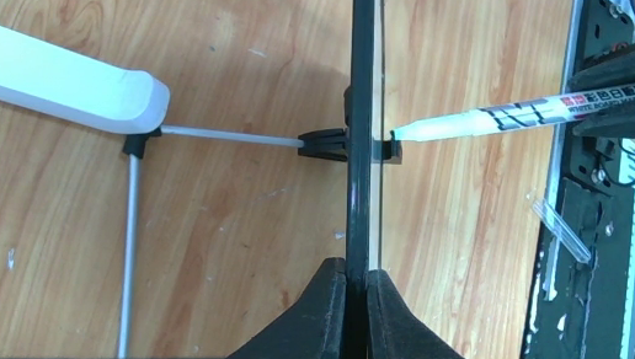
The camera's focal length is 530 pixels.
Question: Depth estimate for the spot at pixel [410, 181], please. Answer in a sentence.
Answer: The spot at pixel [410, 181] sits about 38 cm away.

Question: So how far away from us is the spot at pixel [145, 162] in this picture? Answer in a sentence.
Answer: I'd say 30 cm.

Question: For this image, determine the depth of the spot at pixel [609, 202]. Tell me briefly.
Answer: Somewhere near 48 cm.

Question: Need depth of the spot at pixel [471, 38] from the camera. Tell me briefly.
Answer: Depth: 43 cm.

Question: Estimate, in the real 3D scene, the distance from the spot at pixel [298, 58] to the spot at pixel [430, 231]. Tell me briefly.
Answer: Just about 15 cm.

